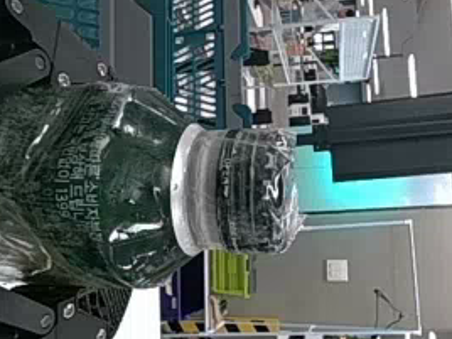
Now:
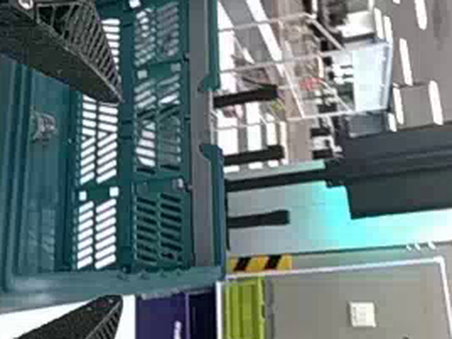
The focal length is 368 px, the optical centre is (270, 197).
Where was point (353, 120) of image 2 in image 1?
[330, 89]
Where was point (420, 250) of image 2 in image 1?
[391, 213]
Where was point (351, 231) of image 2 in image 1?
[332, 194]
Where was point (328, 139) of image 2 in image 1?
[305, 106]
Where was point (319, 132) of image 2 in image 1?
[297, 99]
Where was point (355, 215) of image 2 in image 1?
[336, 178]
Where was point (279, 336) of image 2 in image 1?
[260, 289]
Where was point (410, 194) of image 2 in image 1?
[388, 160]
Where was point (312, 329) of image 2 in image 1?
[291, 283]
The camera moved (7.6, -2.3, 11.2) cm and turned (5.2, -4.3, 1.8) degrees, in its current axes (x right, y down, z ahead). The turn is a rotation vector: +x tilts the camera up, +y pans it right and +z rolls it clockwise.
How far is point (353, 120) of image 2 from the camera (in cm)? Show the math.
Same point in image 1: (330, 89)
Lens distortion: small
Without the rotation = (330, 89) rotated by (-5.2, 4.3, -1.8) degrees = (354, 121)
Shift in x = 354 - 353 = 1 px, too small to triangulate
Depth by eye ≈ 804.7 cm
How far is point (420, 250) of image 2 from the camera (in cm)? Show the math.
Same point in image 1: (391, 213)
Lens distortion: small
Without the rotation = (391, 213) rotated by (-5.2, 4.3, -1.8) degrees = (425, 243)
Shift in y = 243 - 250 = -7 px, too small to triangulate
Depth by eye ≈ 199.7 cm
